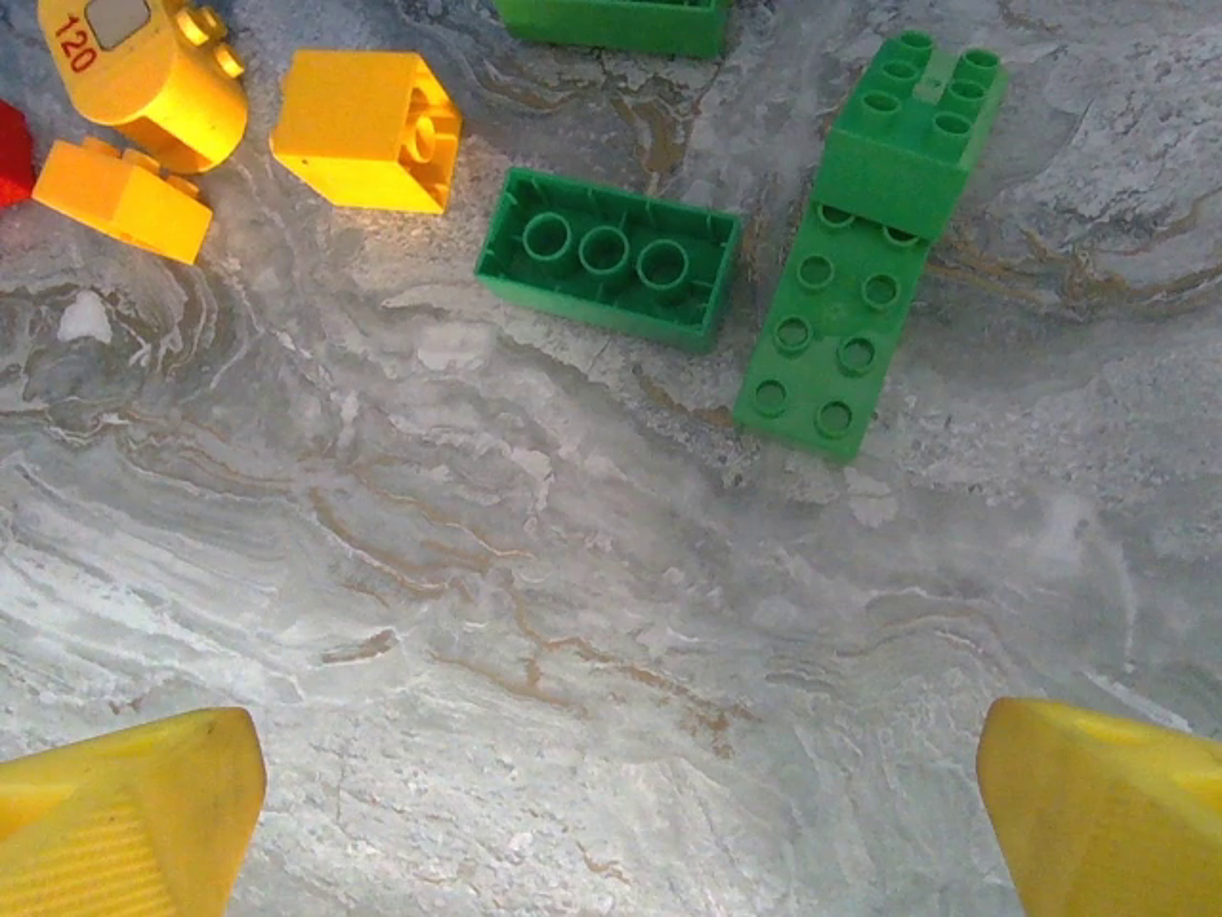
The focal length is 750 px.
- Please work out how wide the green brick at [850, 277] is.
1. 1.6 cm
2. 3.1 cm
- 2.
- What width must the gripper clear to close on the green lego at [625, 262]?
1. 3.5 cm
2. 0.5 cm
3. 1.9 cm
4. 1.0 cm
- 1.
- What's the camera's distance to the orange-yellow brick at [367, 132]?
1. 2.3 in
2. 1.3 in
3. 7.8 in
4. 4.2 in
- 3.
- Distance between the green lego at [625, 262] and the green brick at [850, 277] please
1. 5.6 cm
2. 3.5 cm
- 1.
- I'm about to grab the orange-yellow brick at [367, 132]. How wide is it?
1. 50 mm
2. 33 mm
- 1.
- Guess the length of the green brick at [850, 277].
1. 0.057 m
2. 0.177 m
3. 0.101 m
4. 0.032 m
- 1.
